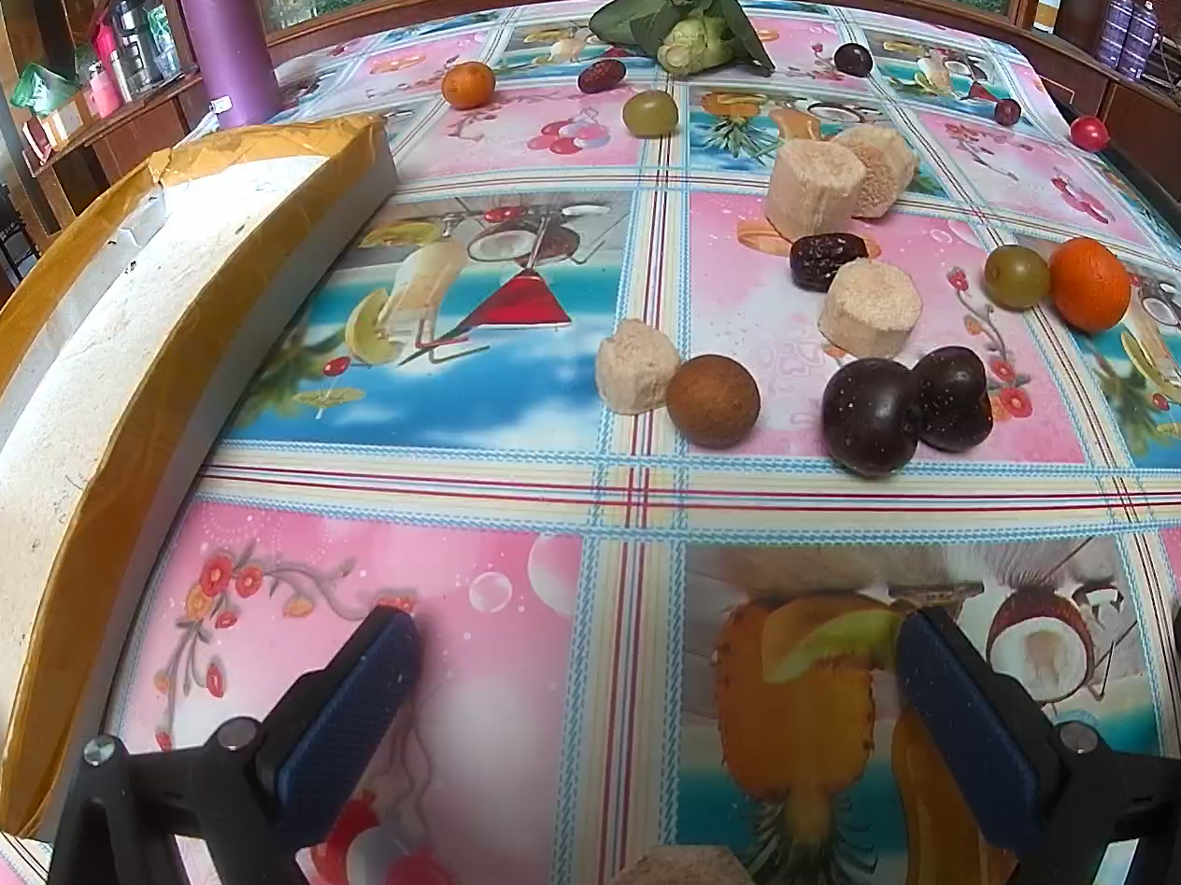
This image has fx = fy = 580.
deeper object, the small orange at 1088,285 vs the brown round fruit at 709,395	The small orange.
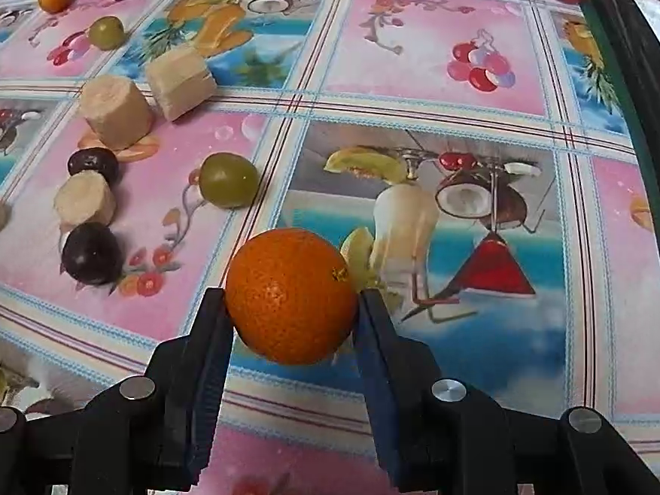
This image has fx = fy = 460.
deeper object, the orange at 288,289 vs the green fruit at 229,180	The green fruit.
